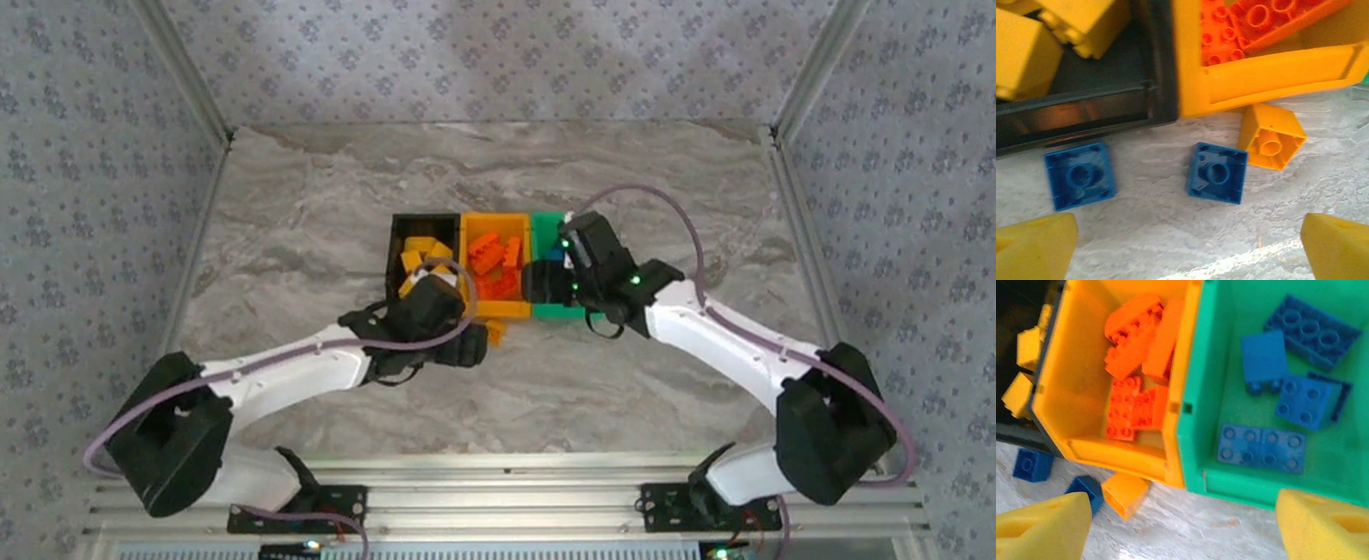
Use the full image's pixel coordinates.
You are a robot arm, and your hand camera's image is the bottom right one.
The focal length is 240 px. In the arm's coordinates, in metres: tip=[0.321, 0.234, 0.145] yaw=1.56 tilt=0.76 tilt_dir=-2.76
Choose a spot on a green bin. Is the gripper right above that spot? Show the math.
Green bin: pixel (1248, 488)
Spot straight below the gripper: (1222, 488)
Gap right in the picture: about 0.017 m
Gap up in the picture: about 0.000 m
Picture right, in the arm's axes = (cos(yaw), sin(yaw)) = (cos(1.56), sin(1.56)) = (0.011, 1.000)
Picture up, in the arm's axes = (-sin(yaw), cos(yaw)) = (-1.000, 0.011)
Move = gap right * picture right + gap up * picture up = 0.017 * (0.011, 1.000) + 0.000 * (-1.000, 0.011) = (0.000, 0.017) m
New position = tip + move = (0.321, 0.234) + (0.000, 0.017) = (0.321, 0.251) m
Distance to move = sqrt(0.000^2 + 0.017^2) = 0.017 m
Lined up (within 0.02 m)? 0.017 < 0.02, so yes
